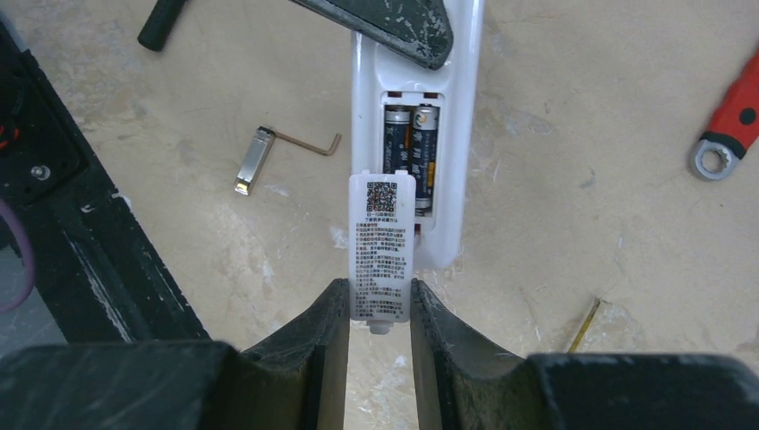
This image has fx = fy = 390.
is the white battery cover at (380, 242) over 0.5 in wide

Yes

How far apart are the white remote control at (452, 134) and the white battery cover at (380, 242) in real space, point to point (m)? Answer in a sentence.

From the white remote control at (452, 134) to the white battery cover at (380, 242) it is 0.051 m.

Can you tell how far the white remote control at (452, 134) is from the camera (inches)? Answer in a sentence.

The white remote control at (452, 134) lies at roughly 6.0 in from the camera.

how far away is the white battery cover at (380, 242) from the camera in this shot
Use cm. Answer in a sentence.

The range from the camera to the white battery cover at (380, 242) is 14.1 cm.

